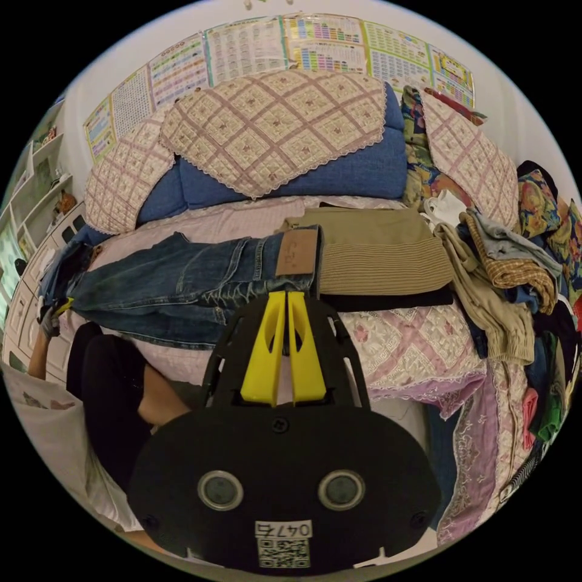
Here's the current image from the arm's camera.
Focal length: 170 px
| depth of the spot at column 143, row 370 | 0.442 m |
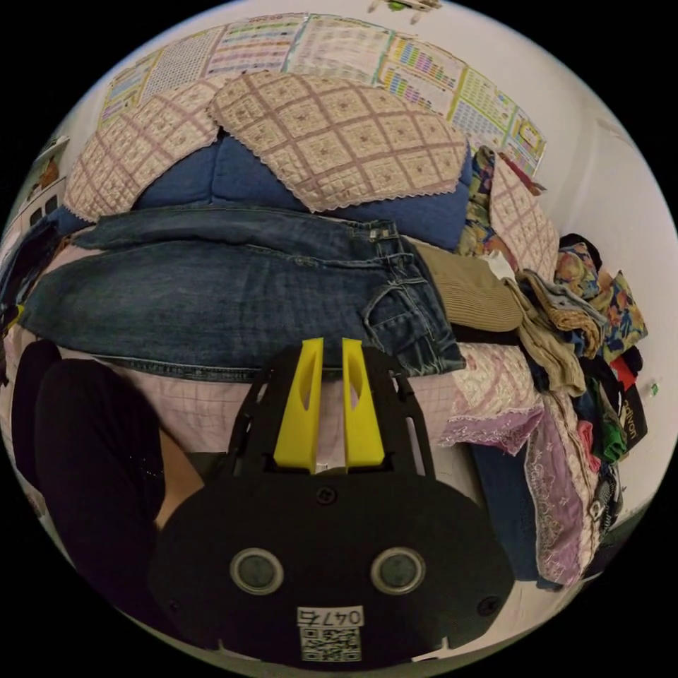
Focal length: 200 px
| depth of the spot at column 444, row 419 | 0.420 m |
